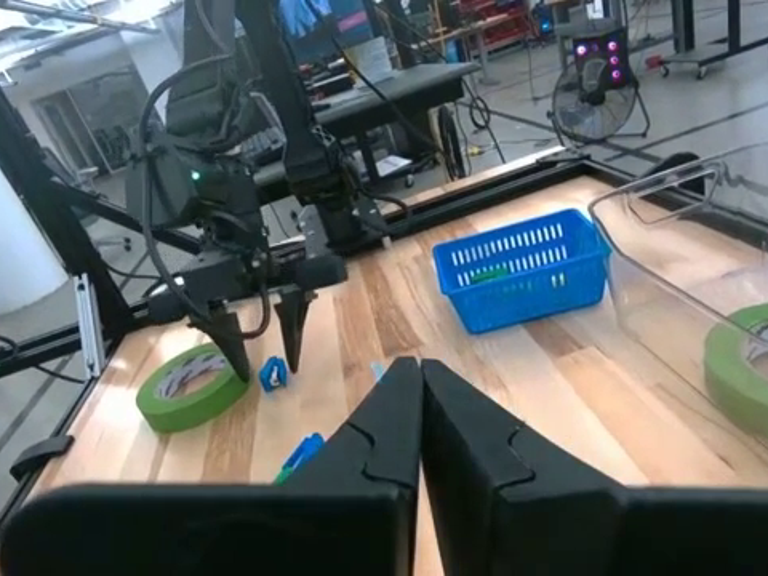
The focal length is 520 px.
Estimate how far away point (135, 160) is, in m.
0.410
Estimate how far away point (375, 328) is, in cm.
55.5
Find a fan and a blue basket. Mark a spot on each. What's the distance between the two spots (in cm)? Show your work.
Fan: at (596, 96), depth ≈ 341.4 cm
Blue basket: at (514, 247), depth ≈ 55.3 cm
Difference across the image ≈ 183.3 cm
Depth difference = 341.4 - 55.3 = 286.1 cm
Distance = sqrt(difference across the image^2 + depth difference^2) = sqrt(183.3^2 + 286.1^2) = 339.8 cm
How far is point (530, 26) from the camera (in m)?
4.698
